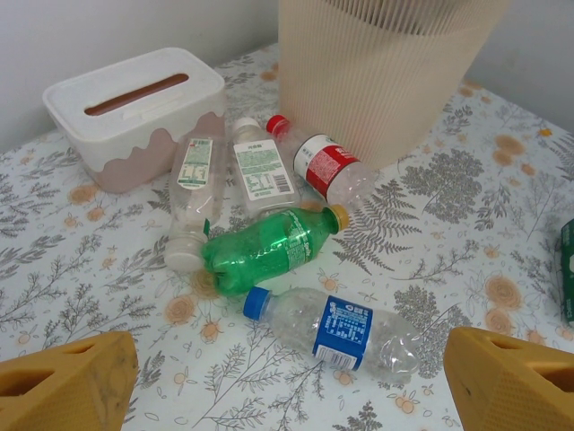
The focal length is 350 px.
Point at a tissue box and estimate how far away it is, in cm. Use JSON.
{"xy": [124, 114], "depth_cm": 39.0}
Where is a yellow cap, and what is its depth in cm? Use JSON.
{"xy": [339, 211], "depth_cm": 39.0}
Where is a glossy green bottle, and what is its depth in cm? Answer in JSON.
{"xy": [254, 255], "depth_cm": 33.7}
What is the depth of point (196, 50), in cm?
63.4
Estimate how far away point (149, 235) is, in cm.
40.0
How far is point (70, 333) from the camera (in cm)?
32.9
